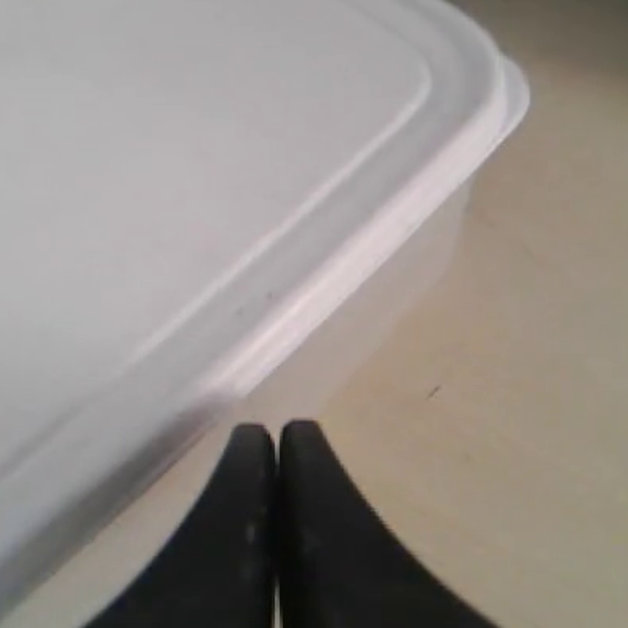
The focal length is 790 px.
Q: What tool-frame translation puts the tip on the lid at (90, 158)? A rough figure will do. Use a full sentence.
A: The fingertips need to go 1 inch to the left, 1 inch up and 2 inches forward.
